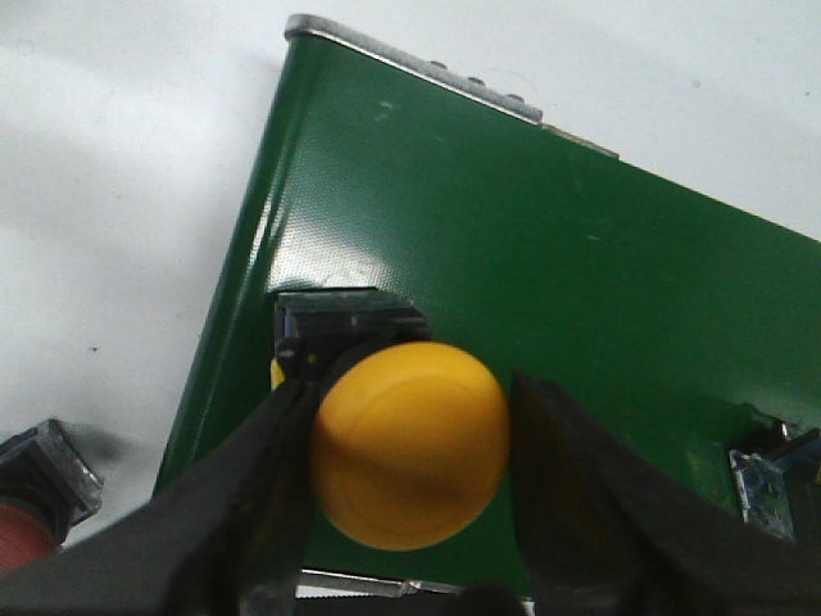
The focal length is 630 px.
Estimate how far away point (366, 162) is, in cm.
18.6
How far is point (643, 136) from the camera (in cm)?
29.6
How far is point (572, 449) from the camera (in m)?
0.092
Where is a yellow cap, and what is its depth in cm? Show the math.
Pixel: (412, 435)
Edge pixels: (404, 344), (416, 546)
Size in the image = √((416 - 404)² + (546 - 344)²) = 202 px
Actual size ≈ 3.7 cm
Distance = focal length × actual size / size in the image = 630 × 3.7 / 202 = 11.5 cm
